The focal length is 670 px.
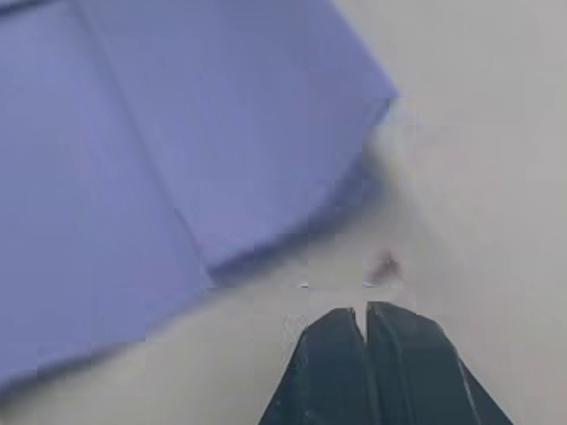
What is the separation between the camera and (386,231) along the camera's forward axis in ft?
0.394

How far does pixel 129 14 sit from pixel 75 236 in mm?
52

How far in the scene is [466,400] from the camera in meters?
0.067

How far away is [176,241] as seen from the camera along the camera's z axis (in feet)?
0.380

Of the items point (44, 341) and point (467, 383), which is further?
point (44, 341)

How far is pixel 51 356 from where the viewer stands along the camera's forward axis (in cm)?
10.3

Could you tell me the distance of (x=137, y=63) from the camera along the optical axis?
13.5cm

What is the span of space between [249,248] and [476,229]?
0.042 meters

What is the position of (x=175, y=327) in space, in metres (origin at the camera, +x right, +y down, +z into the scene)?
(-0.018, 0.019, 0.110)

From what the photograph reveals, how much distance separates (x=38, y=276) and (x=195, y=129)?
1.56 inches

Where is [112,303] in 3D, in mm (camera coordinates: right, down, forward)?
(-28, 15, 109)

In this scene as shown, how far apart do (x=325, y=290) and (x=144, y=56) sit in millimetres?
60

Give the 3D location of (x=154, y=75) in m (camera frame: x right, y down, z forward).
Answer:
(-0.025, -0.027, 0.133)

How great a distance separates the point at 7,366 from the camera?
3.98 inches

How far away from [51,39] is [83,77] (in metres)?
0.012

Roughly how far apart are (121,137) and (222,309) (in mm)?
39

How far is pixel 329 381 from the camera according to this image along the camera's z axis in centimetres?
7.0

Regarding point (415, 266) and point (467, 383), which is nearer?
point (467, 383)

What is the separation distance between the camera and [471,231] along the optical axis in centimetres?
12.2

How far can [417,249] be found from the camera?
0.391ft
